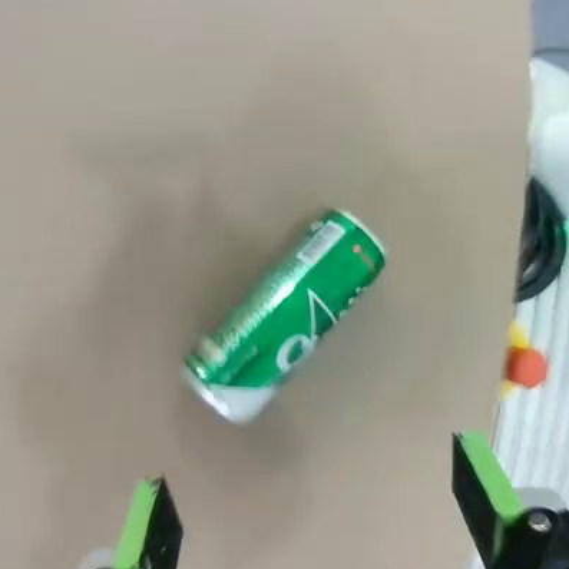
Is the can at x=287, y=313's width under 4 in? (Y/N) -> Y
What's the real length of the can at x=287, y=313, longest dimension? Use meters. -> It measures roughly 0.135 m.
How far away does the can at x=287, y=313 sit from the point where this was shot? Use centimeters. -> Depth: 28.7 cm.
